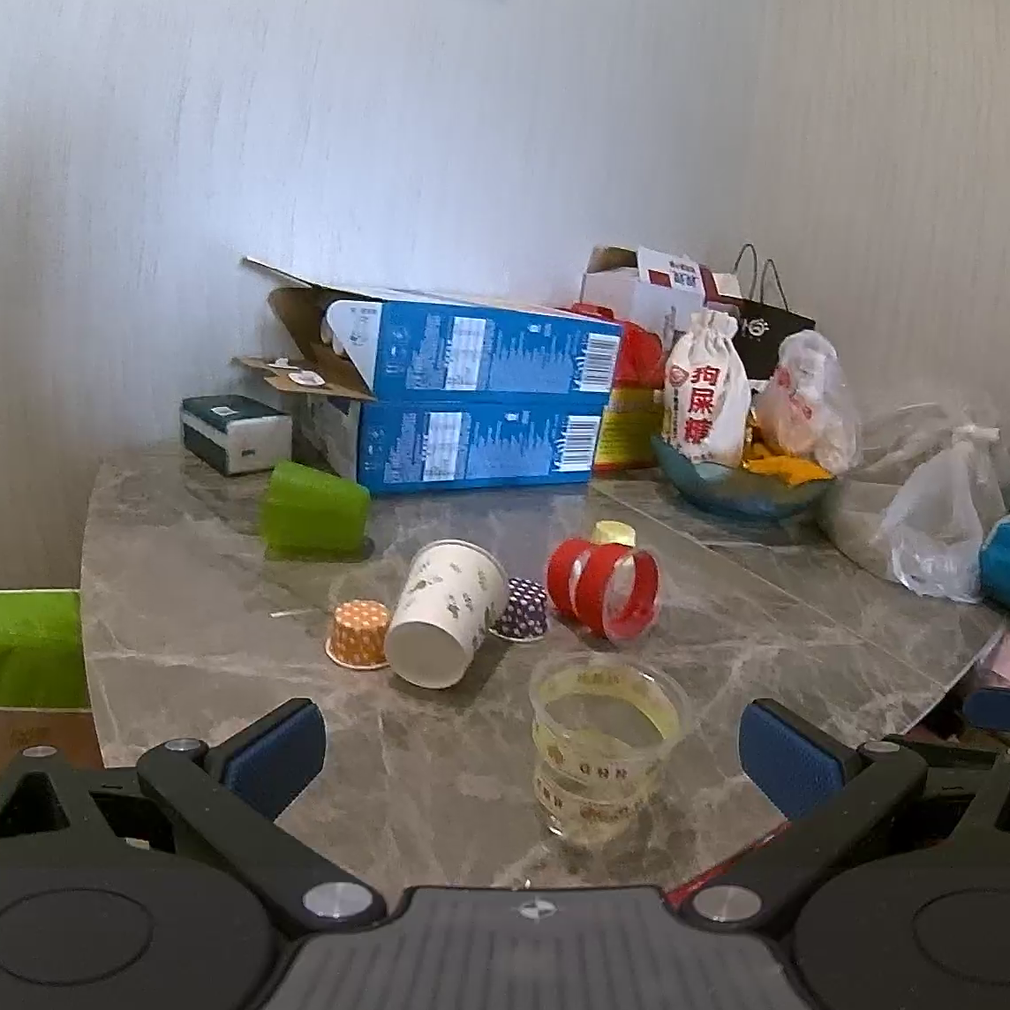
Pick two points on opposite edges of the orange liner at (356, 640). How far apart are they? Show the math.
Physical span: about 4.8 cm
Edge pixels: (354, 670), (360, 599)
Span in the image = sqrt((360 - 354)^2 + (670 - 599)^2) = 71 px
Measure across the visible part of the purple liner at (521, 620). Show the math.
Physical span: about 4.8 cm
Edge pixels: (513, 642), (536, 583)
Span in the image = sqrt((536 - 513)^2 + (642 - 583)^2) = 63 px
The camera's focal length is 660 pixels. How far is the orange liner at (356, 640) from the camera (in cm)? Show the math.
Depth = focal length * physical span / span in the image = 660 * 4.8 / 71 = 44.6 cm
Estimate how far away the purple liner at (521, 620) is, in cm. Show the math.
Depth = focal length * physical span / span in the image = 660 * 4.8 / 63 = 50.3 cm
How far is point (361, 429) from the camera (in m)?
0.66
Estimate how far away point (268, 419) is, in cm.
71.5
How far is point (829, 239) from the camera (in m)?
1.03
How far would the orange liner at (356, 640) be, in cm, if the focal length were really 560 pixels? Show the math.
Depth = focal length * physical span / span in the image = 560 * 4.8 / 71 = 37.9 cm
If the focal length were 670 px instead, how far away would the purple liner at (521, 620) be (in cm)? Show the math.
Depth = focal length * physical span / span in the image = 670 * 4.8 / 63 = 51.0 cm
